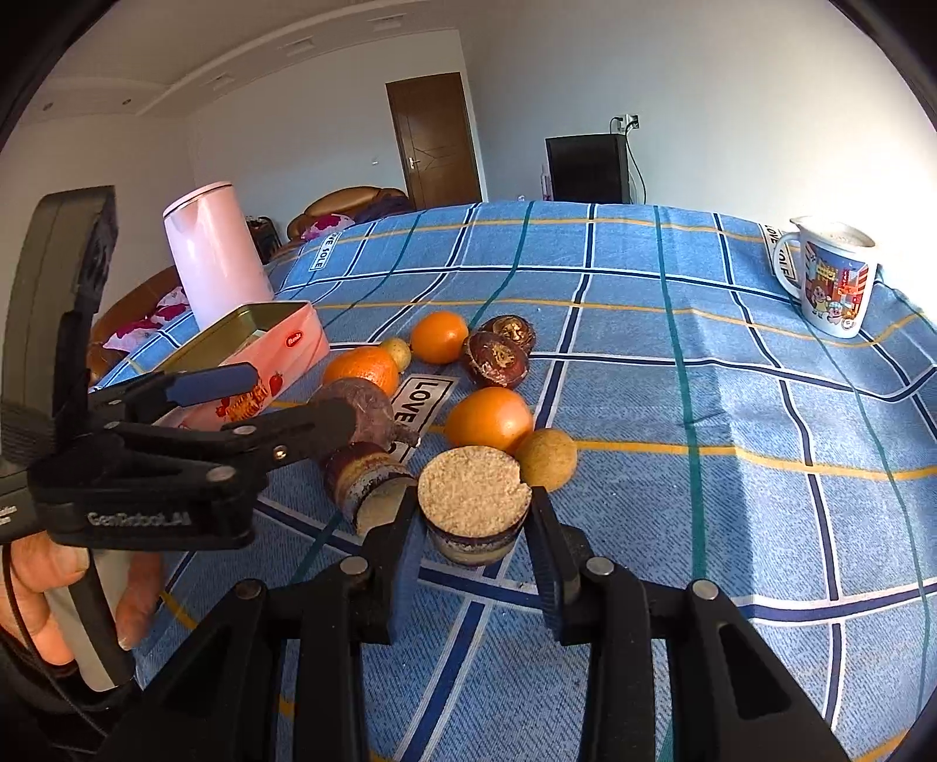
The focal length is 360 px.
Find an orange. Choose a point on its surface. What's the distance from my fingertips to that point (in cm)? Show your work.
Where the fingertips would meet: pixel (476, 503), depth ≈ 12.9 cm
Orange: pixel (492, 416), depth ≈ 15.7 cm
Ahead = object depth - fingertip depth = 15.7 - 12.9 = 2.8 cm
Right of the fingertips ≈ 0.8 cm
Down from the fingertips ≈ -3.1 cm
Distance = √(ahead² + right² + down²) = √(2.8² + 0.8² + (-3.1)²) = 4.3 cm
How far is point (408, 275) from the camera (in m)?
0.400
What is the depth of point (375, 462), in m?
0.137
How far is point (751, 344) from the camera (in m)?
0.206
